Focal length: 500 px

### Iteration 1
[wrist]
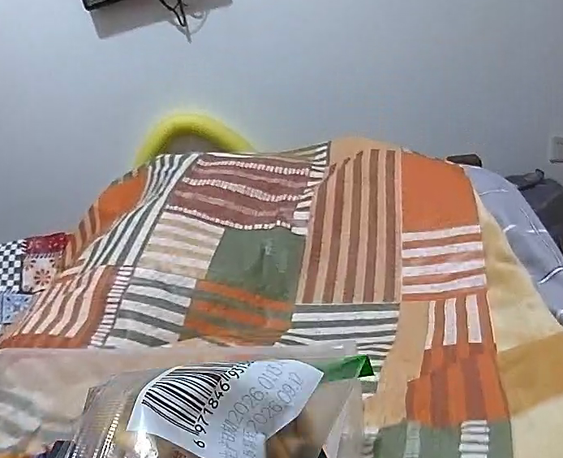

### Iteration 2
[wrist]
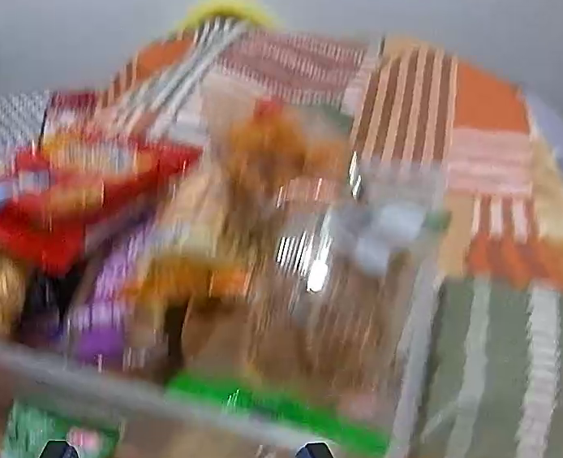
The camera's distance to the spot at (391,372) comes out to 0.14m.
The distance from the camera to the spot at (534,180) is 0.51m.
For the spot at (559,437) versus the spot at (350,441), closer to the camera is the spot at (350,441).
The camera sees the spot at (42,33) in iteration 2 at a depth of 1.47m.
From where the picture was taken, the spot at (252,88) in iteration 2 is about 0.61m away.
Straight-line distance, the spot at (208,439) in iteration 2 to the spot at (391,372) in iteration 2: 0.06m.
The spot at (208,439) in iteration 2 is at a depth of 0.15m.
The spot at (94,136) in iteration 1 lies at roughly 1.51m from the camera.
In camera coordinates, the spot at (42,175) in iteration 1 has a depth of 1.56m.
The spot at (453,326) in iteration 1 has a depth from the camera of 0.46m.
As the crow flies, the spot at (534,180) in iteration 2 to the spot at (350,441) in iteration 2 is 0.48m.
